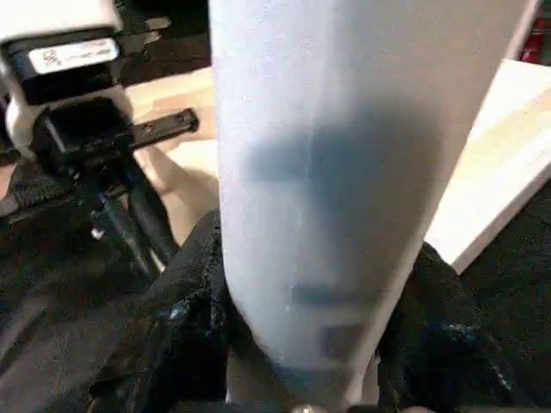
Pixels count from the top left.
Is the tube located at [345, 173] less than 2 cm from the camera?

no

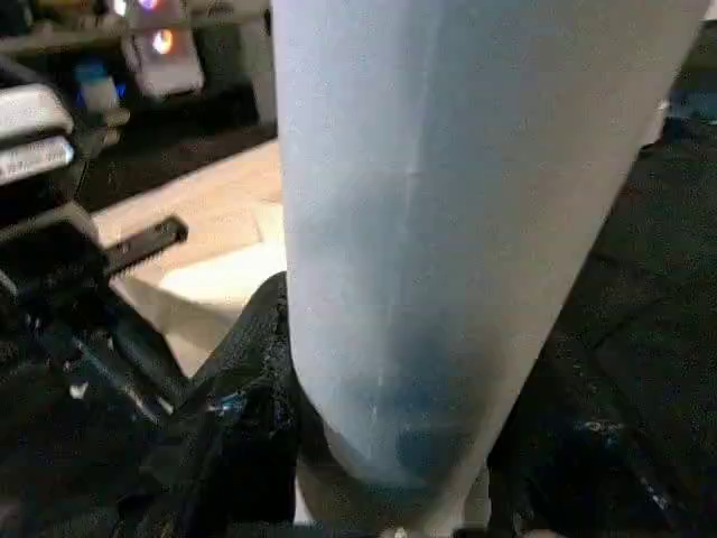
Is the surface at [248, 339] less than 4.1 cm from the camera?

no

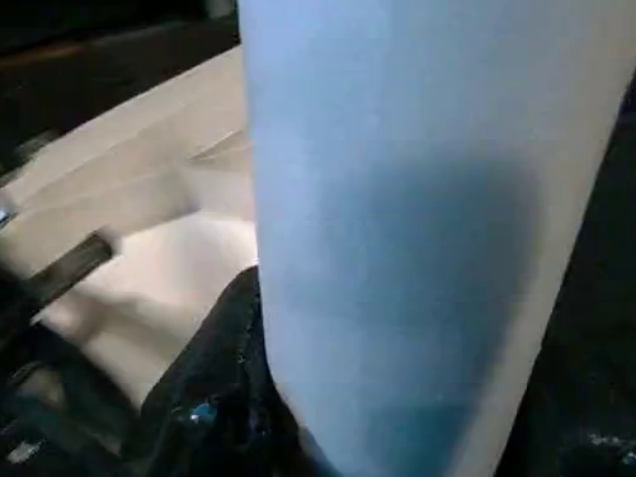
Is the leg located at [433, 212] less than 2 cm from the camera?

no

